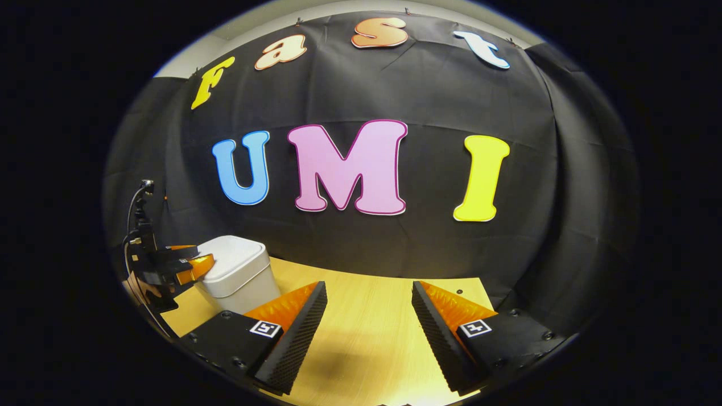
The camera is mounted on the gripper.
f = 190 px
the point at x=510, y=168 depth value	424mm.
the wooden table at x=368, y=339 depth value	352mm.
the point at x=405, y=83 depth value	398mm.
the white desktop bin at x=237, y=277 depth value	296mm.
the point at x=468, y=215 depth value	510mm.
